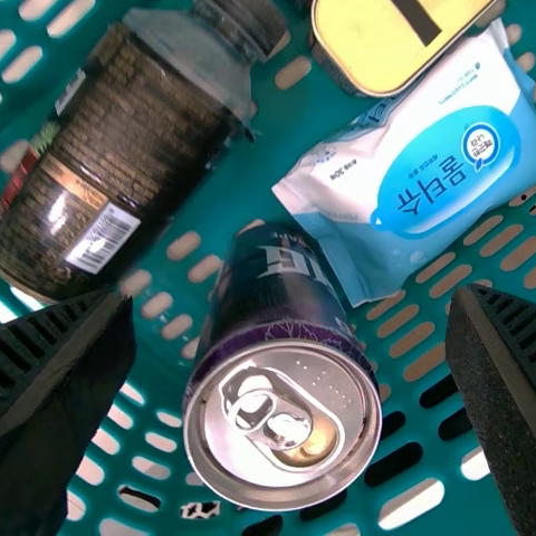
Measured across, the white label located at (108, 233) comes to fourteen millimetres.
